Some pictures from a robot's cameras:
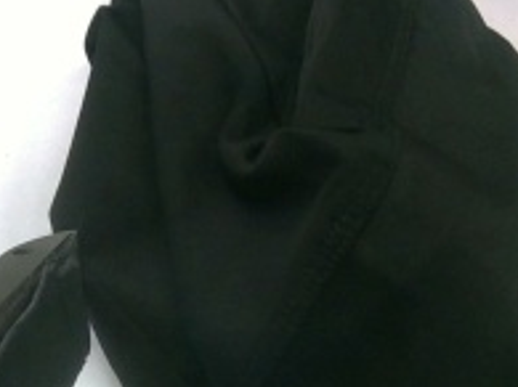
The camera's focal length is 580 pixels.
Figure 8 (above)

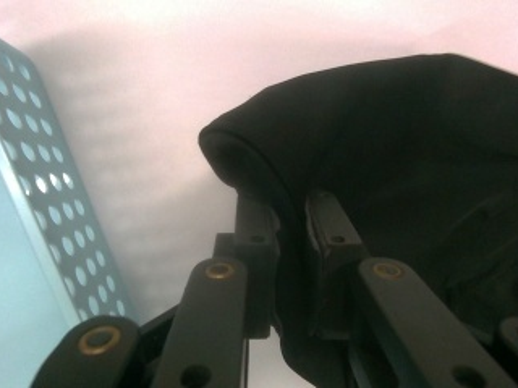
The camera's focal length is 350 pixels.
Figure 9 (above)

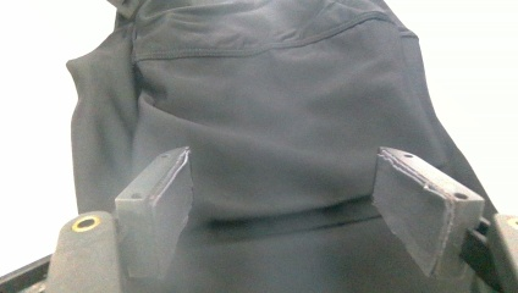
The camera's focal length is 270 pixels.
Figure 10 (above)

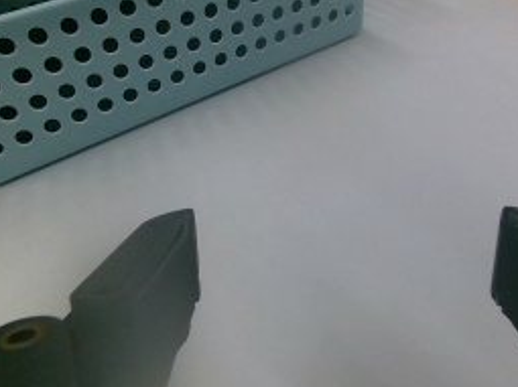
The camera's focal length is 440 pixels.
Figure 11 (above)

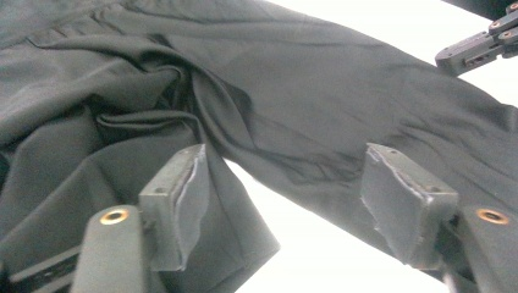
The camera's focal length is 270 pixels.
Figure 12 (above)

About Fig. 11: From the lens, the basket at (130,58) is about 252 millimeters away.
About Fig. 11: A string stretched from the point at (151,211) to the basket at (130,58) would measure 87 millimeters.
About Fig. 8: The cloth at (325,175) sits 132 millimeters from the camera.
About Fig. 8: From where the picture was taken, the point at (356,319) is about 118 millimeters away.
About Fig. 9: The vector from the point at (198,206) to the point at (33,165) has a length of 96 millimeters.
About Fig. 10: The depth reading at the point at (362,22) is 184 millimeters.
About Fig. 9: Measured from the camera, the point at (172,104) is 209 millimeters away.
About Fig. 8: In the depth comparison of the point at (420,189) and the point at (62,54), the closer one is the point at (420,189).
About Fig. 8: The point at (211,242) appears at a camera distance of 136 millimeters.
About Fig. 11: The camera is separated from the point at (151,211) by 232 millimeters.
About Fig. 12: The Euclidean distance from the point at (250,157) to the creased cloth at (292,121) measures 43 millimeters.
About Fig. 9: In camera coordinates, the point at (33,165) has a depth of 142 millimeters.
